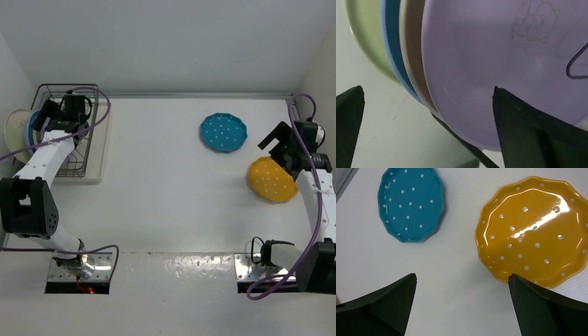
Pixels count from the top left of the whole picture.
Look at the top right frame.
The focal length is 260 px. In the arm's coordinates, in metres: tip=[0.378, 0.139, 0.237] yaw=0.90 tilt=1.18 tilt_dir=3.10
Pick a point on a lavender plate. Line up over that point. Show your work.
Lavender plate: at (523, 33)
Where the gripper would land: (447, 90)
Offset right in the picture ≈ 0.011 m
Offset up in the picture ≈ 0.036 m
Picture right, in the arm's axes = (cos(yaw), sin(yaw)) = (cos(0.90), sin(0.90)) = (0.622, 0.783)
Picture up, in the arm's axes = (-sin(yaw), cos(yaw)) = (-0.783, 0.622)
Move = offset right * picture right + offset up * picture up = 0.011 * (0.622, 0.783) + 0.036 * (-0.783, 0.622) = (-0.021, 0.031) m
New position = tip + move = (0.378, 0.139) + (-0.021, 0.031) = (0.357, 0.170) m
Distance to move = sqrt((-0.021)^2 + 0.031^2) = 0.037 m
Already lined up (within 0.02 m)? 0.037 >= 0.02, so no
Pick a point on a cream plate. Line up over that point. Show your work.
Cream plate: at (417, 13)
Where the gripper would land: (447, 90)
Offset right in the picture ≈ 0.002 m
Offset up in the picture ≈ 0.045 m
Picture right, in the arm's axes = (cos(yaw), sin(yaw)) = (cos(0.90), sin(0.90)) = (0.622, 0.783)
Picture up, in the arm's axes = (-sin(yaw), cos(yaw)) = (-0.783, 0.622)
Move = offset right * picture right + offset up * picture up = 0.002 * (0.622, 0.783) + 0.045 * (-0.783, 0.622) = (-0.034, 0.030) m
New position = tip + move = (0.378, 0.139) + (-0.034, 0.030) = (0.344, 0.169) m
Distance to move = sqrt((-0.034)^2 + 0.030^2) = 0.045 m
Already lined up (within 0.02 m)? 0.045 >= 0.02, so no
